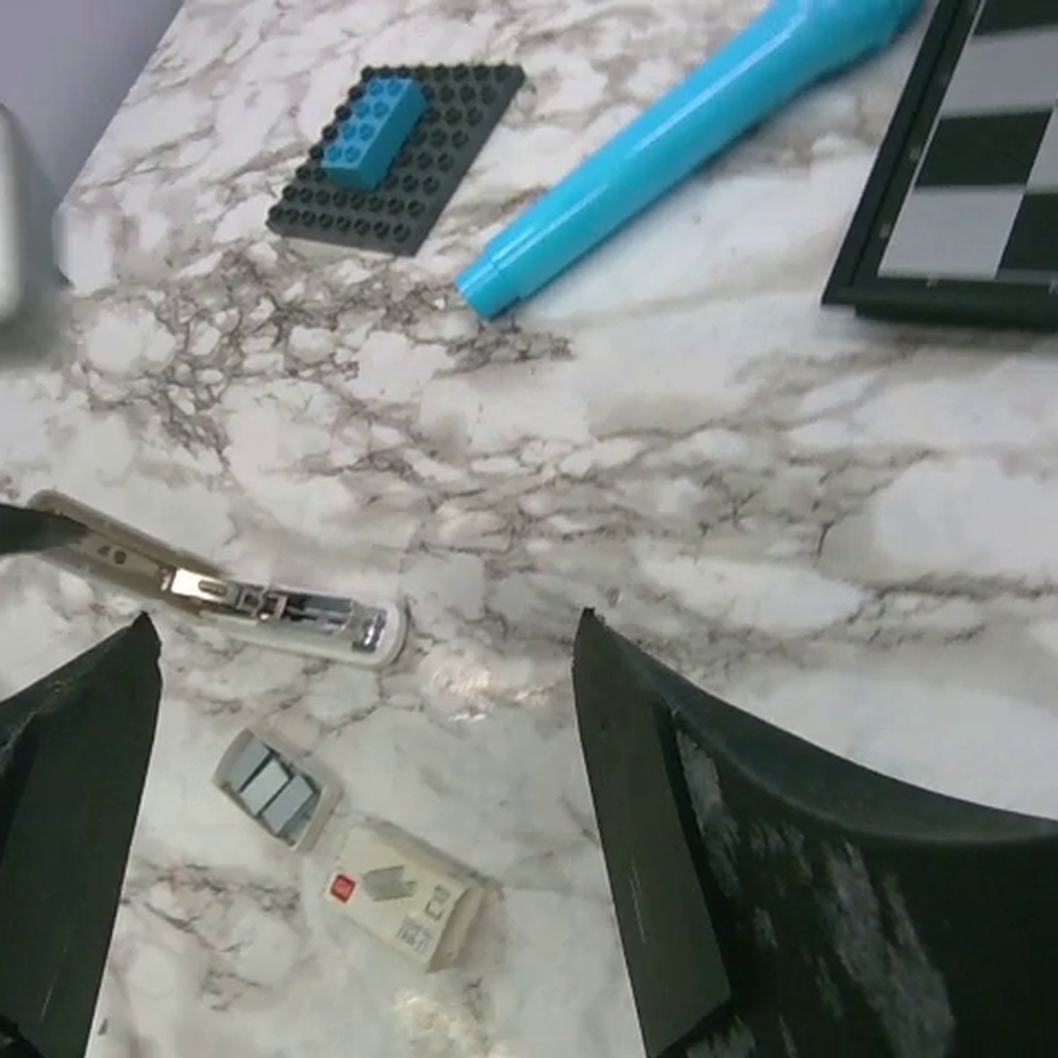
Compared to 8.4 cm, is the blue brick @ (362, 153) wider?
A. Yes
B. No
B.
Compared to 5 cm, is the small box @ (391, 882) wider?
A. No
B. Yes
A.
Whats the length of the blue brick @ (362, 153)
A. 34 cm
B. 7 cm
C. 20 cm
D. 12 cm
B.
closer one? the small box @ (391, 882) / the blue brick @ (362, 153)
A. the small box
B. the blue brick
A.
